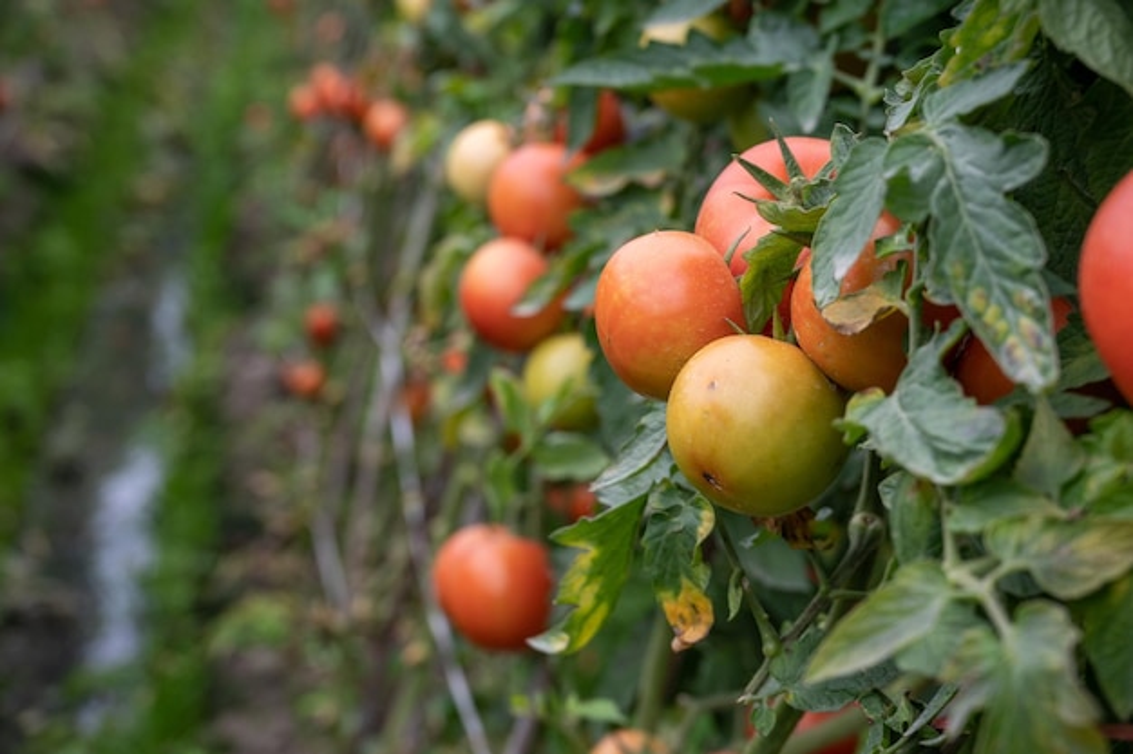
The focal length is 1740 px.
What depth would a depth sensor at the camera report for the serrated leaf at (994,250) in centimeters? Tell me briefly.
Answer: Roughly 54.8cm from the viewpoint.
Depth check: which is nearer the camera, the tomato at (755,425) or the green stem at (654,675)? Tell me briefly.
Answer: The closer one is the tomato.
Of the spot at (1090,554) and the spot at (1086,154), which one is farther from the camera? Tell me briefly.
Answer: The more distant is the spot at (1086,154).
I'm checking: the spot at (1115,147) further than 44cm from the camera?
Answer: yes
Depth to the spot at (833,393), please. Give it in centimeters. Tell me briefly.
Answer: 62.3cm.
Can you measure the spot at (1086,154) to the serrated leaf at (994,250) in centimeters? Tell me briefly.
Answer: About 9.8cm, straight-line.
